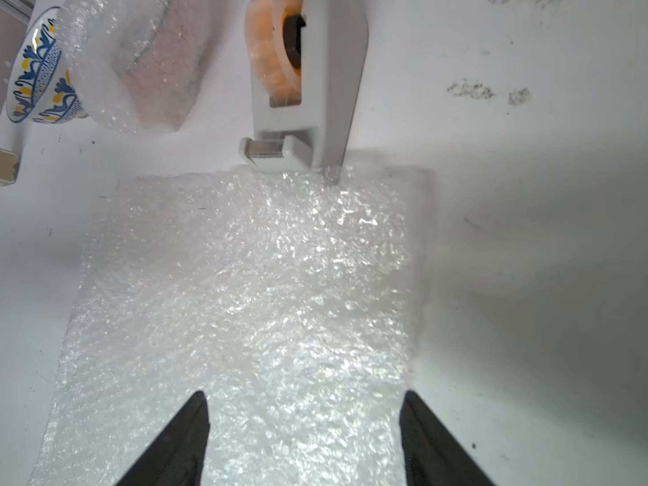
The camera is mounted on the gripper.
At what distance from the camera does pixel (22, 243) appear in centimetres? Number only.
Answer: 34.4
Compute the depth of pixel (449, 112) in camera coordinates. In centimetres, please. Number only.
Answer: 16.6
How far does the camera sit from pixel (403, 16) in centimetres? Number only.
Answer: 18.6
Figure out whether pixel (155, 245) or pixel (394, 412) is nearer the camera.
Answer: pixel (394, 412)
I need to know: is pixel (574, 30) over 9 centimetres from the camera? (Y/N)
Answer: Y
I want to know how far pixel (229, 247) is from the camera. In centimetres, please. Number only.
Answer: 21.0
In the actual world, pixel (22, 243) is how far from pixel (449, 112) in centimetres? Number only.
Answer: 47.8
distance from pixel (155, 245) to pixel (403, 16) in centimetres? Number only.
Answer: 23.9
